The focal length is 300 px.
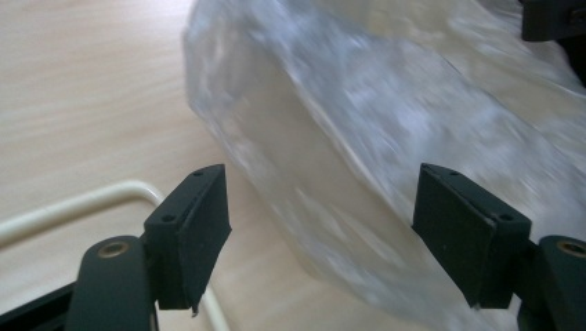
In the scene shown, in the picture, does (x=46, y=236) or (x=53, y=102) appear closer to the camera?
(x=46, y=236)

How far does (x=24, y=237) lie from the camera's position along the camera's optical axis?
193 mm

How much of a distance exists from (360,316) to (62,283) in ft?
0.67

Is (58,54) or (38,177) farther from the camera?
(58,54)

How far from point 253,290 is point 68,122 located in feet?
0.64

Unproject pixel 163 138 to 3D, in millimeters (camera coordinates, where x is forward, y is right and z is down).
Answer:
(249, -108, -23)

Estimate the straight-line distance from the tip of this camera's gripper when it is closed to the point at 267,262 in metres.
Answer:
0.13

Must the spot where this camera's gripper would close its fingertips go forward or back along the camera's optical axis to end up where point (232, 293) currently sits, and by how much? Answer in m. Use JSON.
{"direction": "forward", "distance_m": 0.097}

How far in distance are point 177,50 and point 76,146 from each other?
0.13 m

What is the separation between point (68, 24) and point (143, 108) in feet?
0.38

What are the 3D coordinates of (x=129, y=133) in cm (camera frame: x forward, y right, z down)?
(24.3, -13.4, -2.7)

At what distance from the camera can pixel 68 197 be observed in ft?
0.69

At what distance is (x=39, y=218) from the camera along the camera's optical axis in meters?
0.20

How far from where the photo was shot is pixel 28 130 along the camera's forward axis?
0.733 feet

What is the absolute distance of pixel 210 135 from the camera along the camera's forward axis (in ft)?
0.86

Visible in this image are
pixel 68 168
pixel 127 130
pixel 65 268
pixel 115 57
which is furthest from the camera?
pixel 115 57

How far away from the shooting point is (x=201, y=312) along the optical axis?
201 mm

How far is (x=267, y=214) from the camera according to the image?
0.795 feet

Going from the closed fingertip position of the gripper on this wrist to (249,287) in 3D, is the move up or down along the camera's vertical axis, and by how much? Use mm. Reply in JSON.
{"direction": "down", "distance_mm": 80}

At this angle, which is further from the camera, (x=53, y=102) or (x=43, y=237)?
(x=53, y=102)

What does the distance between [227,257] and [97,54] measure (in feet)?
0.71

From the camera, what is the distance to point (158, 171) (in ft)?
0.77

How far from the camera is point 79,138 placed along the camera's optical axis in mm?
231

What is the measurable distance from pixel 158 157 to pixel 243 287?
122 millimetres

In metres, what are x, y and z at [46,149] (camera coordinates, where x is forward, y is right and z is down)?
(0.221, -0.183, -0.012)

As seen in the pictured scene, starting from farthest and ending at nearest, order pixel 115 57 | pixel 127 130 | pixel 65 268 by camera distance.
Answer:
pixel 115 57
pixel 127 130
pixel 65 268

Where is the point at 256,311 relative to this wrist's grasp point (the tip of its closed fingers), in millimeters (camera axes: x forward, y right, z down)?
(96, -35, 95)
